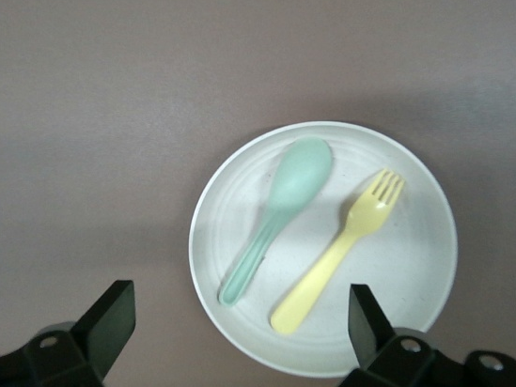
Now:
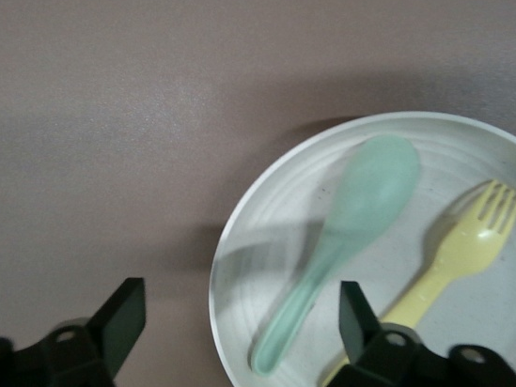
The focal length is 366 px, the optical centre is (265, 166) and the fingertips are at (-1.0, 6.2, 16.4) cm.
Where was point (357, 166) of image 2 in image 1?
[290, 159]
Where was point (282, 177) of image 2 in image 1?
[239, 166]
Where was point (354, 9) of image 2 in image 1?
[290, 52]
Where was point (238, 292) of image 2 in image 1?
[210, 248]
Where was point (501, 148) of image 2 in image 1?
[386, 147]
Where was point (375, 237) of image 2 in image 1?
[305, 208]
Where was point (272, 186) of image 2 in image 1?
[231, 173]
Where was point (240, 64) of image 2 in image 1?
[212, 88]
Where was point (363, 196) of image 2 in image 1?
[295, 180]
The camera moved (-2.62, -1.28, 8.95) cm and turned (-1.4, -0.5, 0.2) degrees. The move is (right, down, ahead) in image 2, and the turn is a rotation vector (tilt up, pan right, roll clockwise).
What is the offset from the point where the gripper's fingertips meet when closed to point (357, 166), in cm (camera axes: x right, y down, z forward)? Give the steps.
Same point in image 1: (290, 159)
Lens distortion: small
Corrected for the turn = (290, 159) rotated by (1.4, 0.5, -0.2) degrees = (293, 150)
Shift in x = 293 - 357 = -64 px
Pixels from centre = 293 - 265 = 28 px
Depth = (focal length * move right - pixels from centre * move ahead) / shift = (366 * (-2.62) - 28 * 8.95) / (-64) = (-958.92 - 250.6) / (-64) = -1209.52 / (-64) = 18.9 cm
Right of the camera = (x - centre x) * depth / focal length = (357 - 265) * 18.9 / 366 = 4.8 cm
Down from the camera = (y - centre y) * depth / focal length = (166 - 166) * 18.9 / 366 = 0.0 cm
Offset = (right, down, depth) - fingertips = (4.8, 0.0, 18.9) - (-1.0, 6.2, 16.4) = (5.8, -6.2, 2.5) cm
Between the fingers? no
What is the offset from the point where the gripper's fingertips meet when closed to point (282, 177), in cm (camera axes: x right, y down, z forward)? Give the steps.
Same point in image 1: (239, 166)
Lens distortion: small
Corrected for the turn = (239, 166) rotated by (1.4, 0.5, -0.2) degrees = (242, 157)
Shift in x = 242 - 282 = -40 px
Pixels from centre = 242 - 265 = -23 px
Depth = (focal length * move right - pixels from centre * move ahead) / shift = (366 * (-2.62) - (-23) * 8.95) / (-40) = (-958.92 - (-205.85)) / (-40) = -753.07 / (-40) = 18.8 cm
Right of the camera = (x - centre x) * depth / focal length = (282 - 265) * 18.8 / 366 = 0.9 cm
Down from the camera = (y - centre y) * depth / focal length = (177 - 166) * 18.8 / 366 = 0.6 cm
Offset = (right, down, depth) - fingertips = (0.9, 0.6, 18.8) - (-1.0, 6.2, 16.4) = (1.9, -5.6, 2.4) cm
Between the fingers? no
